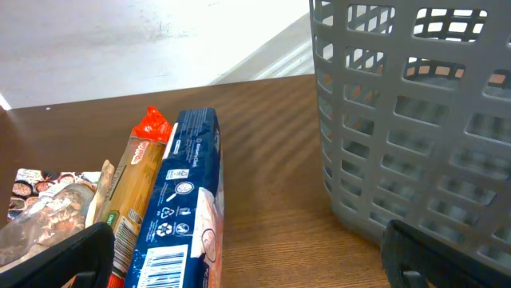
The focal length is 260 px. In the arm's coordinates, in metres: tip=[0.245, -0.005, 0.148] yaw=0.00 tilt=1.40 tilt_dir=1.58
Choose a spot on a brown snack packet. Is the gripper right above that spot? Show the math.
Brown snack packet: at (48, 201)
Going straight down, the gripper lands: below the picture
Error right in the picture ≈ -0.259 m
Error up in the picture ≈ 0.150 m
Picture right, in the arm's axes = (cos(yaw), sin(yaw)) = (cos(0.00), sin(0.00)) = (1.000, 0.000)
Picture up, in the arm's axes = (-sin(yaw), cos(yaw)) = (0.000, 1.000)
Move = error right × picture right + error up × picture up = -0.259 × (1.000, 0.000) + 0.150 × (0.000, 1.000) = (-0.259, 0.150) m
Target = tip + move = (0.245, -0.005) + (-0.259, 0.150) = (-0.014, 0.145) m
Length of the move = √((-0.259)² + 0.150²) = 0.299 m
Lined up (within 0.02 m)? 0.299 ≥ 0.02, so no
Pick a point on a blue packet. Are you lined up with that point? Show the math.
Blue packet: at (180, 216)
Going straight down, the gripper lands: below the picture
Error right in the picture ≈ -0.072 m
Error up in the picture ≈ 0.084 m
Picture right, in the arm's axes = (cos(yaw), sin(yaw)) = (cos(0.00), sin(0.00)) = (1.000, 0.000)
Picture up, in the arm's axes = (-sin(yaw), cos(yaw)) = (0.000, 1.000)
Move = error right × picture right + error up × picture up = -0.072 × (1.000, 0.000) + 0.084 × (0.000, 1.000) = (-0.072, 0.084) m
Target = tip + move = (0.245, -0.005) + (-0.072, 0.084) = (0.173, 0.079) m
Length of the move = √((-0.072)² + 0.084²) = 0.111 m
Lined up (within 0.02 m)? 0.111 ≥ 0.02, so no
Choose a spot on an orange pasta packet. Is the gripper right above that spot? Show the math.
Orange pasta packet: at (136, 184)
Going straight down, the gripper lands: below the picture
Error right in the picture ≈ -0.136 m
Error up in the picture ≈ 0.140 m
Picture right, in the arm's axes = (cos(yaw), sin(yaw)) = (cos(0.00), sin(0.00)) = (1.000, 0.000)
Picture up, in the arm's axes = (-sin(yaw), cos(yaw)) = (0.000, 1.000)
Move = error right × picture right + error up × picture up = -0.136 × (1.000, 0.000) + 0.140 × (0.000, 1.000) = (-0.136, 0.140) m
Target = tip + move = (0.245, -0.005) + (-0.136, 0.140) = (0.109, 0.135) m
Length of the move = √((-0.136)² + 0.140²) = 0.195 m
Lined up (within 0.02 m)? 0.195 ≥ 0.02, so no
